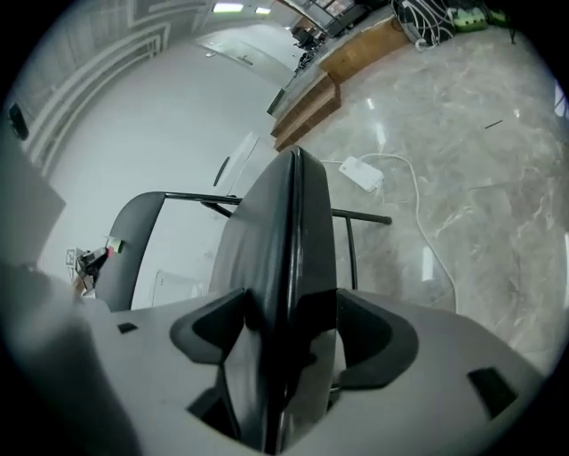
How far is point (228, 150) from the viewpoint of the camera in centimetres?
134.9

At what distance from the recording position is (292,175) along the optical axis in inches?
4.71

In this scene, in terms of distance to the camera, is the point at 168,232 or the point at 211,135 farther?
the point at 211,135

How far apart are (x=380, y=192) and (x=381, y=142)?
0.856 ft

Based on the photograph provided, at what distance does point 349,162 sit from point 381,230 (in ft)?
1.186

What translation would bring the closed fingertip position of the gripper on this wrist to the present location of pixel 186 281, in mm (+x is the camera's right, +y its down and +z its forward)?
(-685, 355, 671)

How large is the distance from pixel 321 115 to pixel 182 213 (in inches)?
59.73

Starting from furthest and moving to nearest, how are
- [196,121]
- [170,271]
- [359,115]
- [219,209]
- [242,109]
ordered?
[242,109] → [196,121] → [170,271] → [359,115] → [219,209]

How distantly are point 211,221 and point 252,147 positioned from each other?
2.798 feet

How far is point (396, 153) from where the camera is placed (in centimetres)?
40.2

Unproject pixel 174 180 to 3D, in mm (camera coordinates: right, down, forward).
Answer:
(-1054, -415, 1043)

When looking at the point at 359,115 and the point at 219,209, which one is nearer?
the point at 219,209

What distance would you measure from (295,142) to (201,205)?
3.788 feet

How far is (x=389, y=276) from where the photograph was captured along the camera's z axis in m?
0.326

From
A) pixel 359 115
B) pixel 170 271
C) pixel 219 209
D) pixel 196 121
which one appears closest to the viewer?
pixel 219 209

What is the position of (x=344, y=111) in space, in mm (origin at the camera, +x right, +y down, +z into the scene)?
(438, -821, 771)

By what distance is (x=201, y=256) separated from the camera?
1126mm

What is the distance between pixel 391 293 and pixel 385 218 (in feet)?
0.753

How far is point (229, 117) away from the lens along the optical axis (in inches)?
54.08

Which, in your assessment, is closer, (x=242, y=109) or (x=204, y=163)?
(x=204, y=163)

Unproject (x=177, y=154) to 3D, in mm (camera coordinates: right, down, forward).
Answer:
(-1085, -699, 1056)

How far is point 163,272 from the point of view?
71.9cm

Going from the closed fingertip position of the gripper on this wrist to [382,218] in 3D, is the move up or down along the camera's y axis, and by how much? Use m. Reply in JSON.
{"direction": "up", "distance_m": 0.069}

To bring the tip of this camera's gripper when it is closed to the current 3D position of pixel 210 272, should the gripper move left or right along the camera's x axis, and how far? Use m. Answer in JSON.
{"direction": "left", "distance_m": 0.706}

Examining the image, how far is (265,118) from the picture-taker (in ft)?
5.427

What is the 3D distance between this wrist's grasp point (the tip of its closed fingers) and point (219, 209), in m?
0.372

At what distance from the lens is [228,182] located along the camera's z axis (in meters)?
0.787
